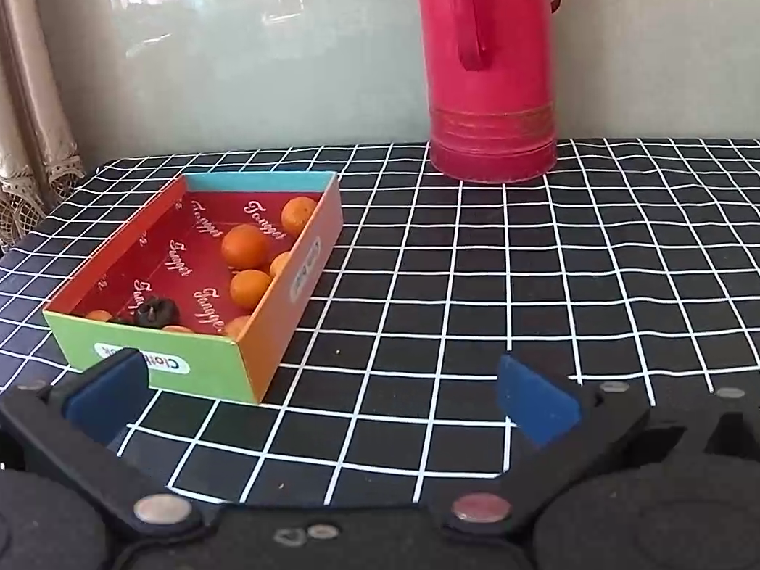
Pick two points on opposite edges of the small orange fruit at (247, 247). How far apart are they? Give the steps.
Actual span ≈ 4.1 cm
Opposite edges: (220, 247), (267, 247)
Span in pixels = 267 - 220 = 47 px
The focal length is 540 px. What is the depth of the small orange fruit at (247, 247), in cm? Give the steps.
Depth = focal length * actual span / span in pixels = 540 * 4.1 / 47 = 47.1 cm
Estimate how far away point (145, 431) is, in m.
0.316
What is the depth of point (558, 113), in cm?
63.6
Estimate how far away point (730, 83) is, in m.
0.542
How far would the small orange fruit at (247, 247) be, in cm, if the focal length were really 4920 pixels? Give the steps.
Depth = focal length * actual span / span in pixels = 4920 * 4.1 / 47 = 429.2 cm
